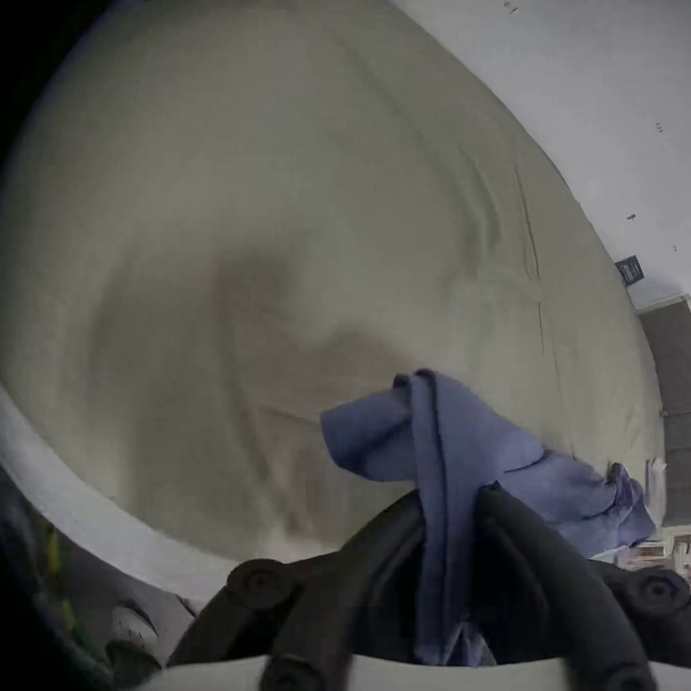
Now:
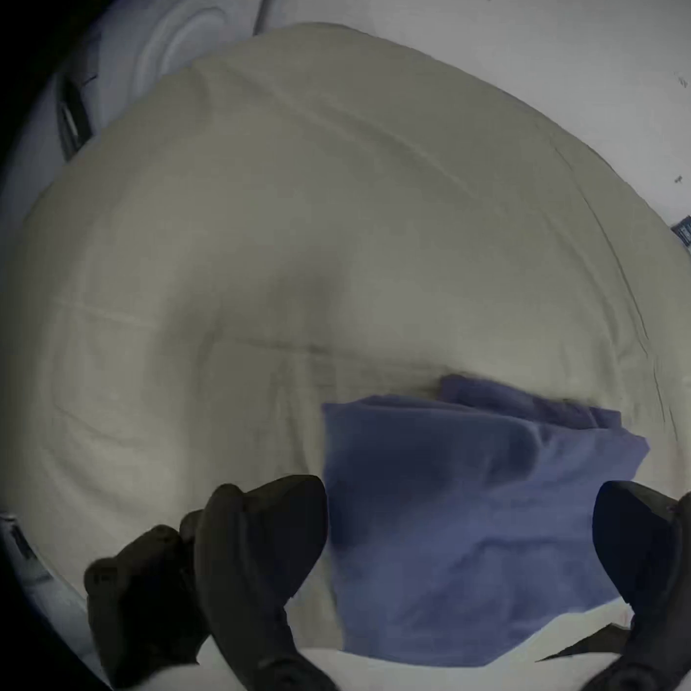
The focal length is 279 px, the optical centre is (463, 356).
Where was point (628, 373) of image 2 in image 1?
[493, 276]
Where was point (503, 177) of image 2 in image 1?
[432, 113]
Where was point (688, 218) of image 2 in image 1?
[633, 258]
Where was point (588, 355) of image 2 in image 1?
[444, 227]
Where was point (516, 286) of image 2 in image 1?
[392, 153]
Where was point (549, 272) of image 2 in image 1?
[433, 166]
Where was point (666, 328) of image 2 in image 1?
[565, 294]
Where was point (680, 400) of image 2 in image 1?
[566, 359]
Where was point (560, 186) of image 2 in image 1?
[489, 148]
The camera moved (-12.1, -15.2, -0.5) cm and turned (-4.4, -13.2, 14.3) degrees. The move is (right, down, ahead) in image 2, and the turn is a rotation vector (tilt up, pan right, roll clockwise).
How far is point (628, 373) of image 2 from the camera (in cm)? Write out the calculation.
Same point in image 1: (493, 276)
Lens distortion: too large to triangulate
Depth by eye ≈ 29.8 cm
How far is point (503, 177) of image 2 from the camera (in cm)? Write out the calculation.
Same point in image 1: (432, 113)
Lens distortion: too large to triangulate
Depth by eye ≈ 30.7 cm
